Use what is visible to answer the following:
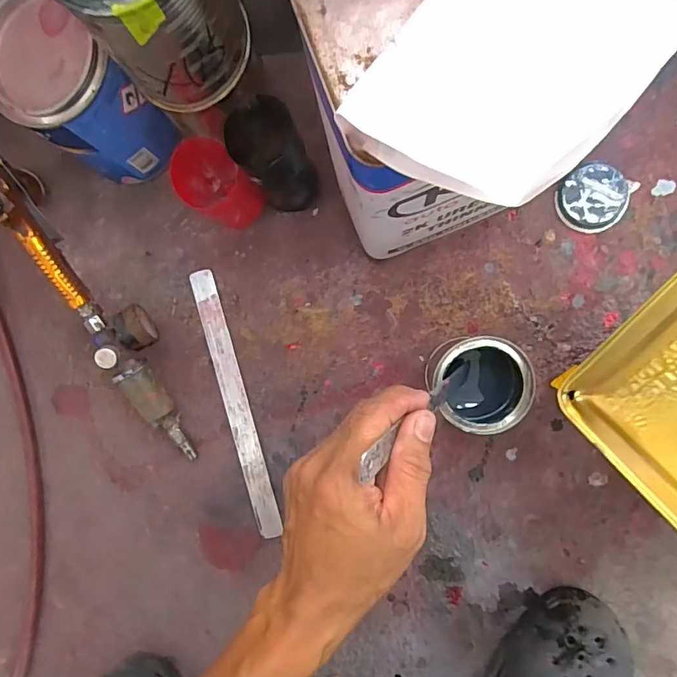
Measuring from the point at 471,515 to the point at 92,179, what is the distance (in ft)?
1.718

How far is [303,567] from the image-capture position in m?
0.251

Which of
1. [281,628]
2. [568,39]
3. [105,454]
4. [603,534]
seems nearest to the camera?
[568,39]

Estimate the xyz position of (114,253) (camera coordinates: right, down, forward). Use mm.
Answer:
(-239, -89, 497)

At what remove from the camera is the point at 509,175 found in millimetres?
210

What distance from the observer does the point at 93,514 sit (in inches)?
19.50

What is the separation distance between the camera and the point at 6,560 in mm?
499

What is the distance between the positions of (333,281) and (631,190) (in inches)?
11.26

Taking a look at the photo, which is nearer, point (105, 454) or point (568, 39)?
point (568, 39)

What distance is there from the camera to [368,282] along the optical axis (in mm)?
471

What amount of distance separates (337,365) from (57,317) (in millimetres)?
309

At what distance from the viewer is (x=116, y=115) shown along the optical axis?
39.5cm

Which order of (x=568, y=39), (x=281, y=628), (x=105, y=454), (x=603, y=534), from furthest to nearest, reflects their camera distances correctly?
(x=105, y=454) > (x=603, y=534) > (x=281, y=628) > (x=568, y=39)

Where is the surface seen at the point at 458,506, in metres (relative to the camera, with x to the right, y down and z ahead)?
(0.118, 0.168, 0.457)

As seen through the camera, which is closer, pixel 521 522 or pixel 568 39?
pixel 568 39

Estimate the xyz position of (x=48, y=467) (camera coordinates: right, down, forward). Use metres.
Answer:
(-0.324, 0.144, 0.499)

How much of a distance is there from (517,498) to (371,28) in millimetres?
407

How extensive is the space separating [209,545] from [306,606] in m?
0.276

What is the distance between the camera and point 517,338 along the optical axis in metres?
0.455

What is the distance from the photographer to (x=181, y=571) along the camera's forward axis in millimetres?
487

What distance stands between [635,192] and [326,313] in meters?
0.306

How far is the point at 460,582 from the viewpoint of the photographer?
1.497 feet

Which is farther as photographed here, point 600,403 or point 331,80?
point 600,403
